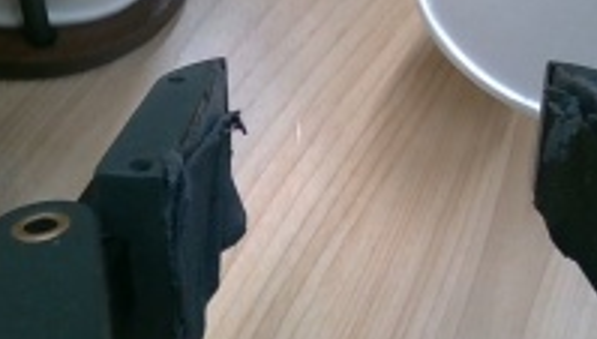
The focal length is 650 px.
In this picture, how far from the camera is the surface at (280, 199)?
19.5 cm.
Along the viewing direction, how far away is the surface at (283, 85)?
21.2 cm.
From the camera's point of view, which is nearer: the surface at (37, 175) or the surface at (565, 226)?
The surface at (565, 226).
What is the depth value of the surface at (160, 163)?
7.5 cm.
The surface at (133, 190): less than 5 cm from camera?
No.
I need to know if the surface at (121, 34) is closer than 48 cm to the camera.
Yes.
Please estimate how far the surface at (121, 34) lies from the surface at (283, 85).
5.3 cm.
